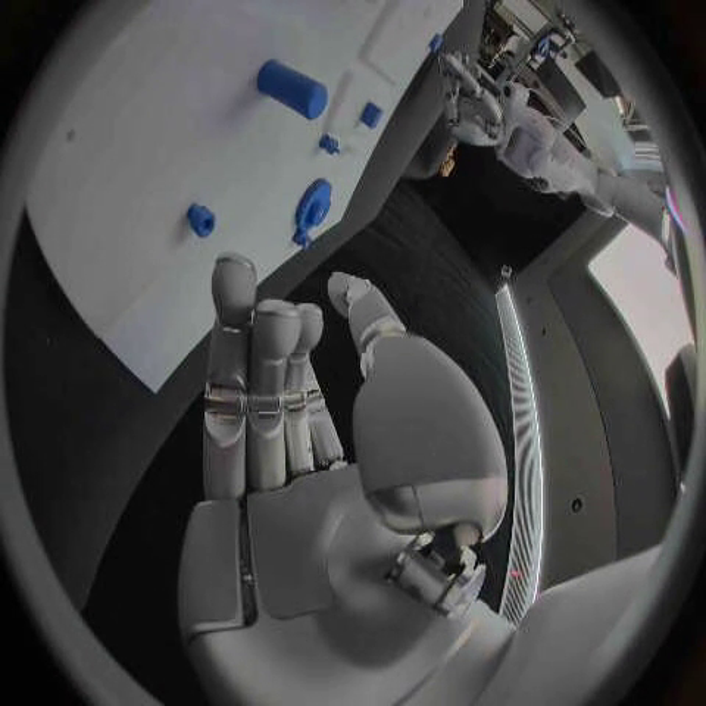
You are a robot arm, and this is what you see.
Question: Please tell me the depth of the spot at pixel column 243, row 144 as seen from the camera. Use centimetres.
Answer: 8.9 cm

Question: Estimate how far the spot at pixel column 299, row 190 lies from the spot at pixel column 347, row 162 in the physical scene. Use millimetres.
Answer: 100 mm

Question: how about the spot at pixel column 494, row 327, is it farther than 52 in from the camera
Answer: Yes

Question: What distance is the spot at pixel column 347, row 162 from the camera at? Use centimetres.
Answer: 23.1 cm

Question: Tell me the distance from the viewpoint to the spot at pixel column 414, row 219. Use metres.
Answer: 1.601 m

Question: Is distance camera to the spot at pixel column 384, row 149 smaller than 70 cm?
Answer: Yes

